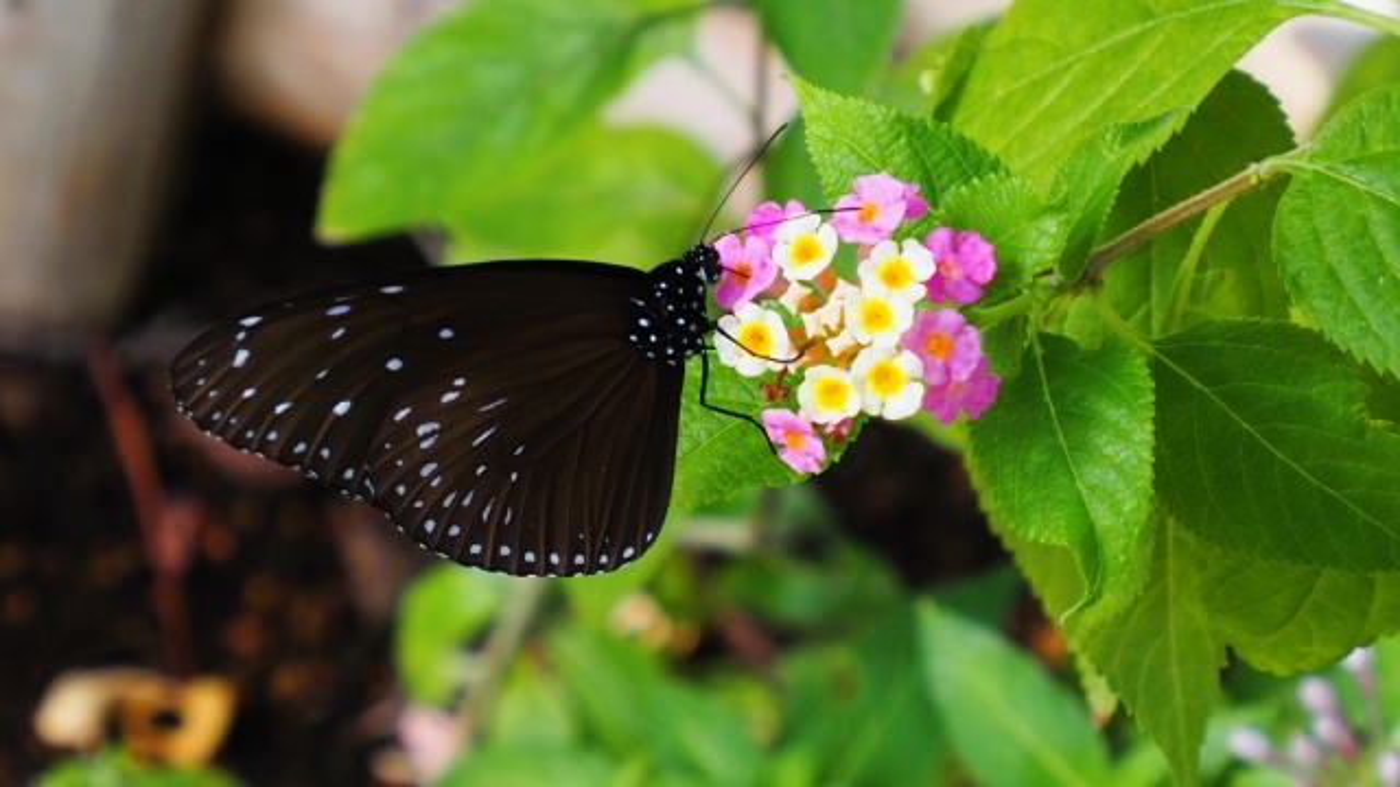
(1) The flower cluster at (852, 318) — how wide is it in reality in cm?
Solution: Probably around 2.7 cm.
(2) Tell me how long the butterfly at (473, 401) is, end to end. [cm]
Solution: Estimated 6.8 cm.
(3) which one closer to camera, the flower cluster at (852, 318) or the butterfly at (473, 401)?
Solution: Looks like the flower cluster.
(4) Depth estimate for the green leaf at (1072, 462), please. [cm]
Solution: Estimated at 23.1 cm.
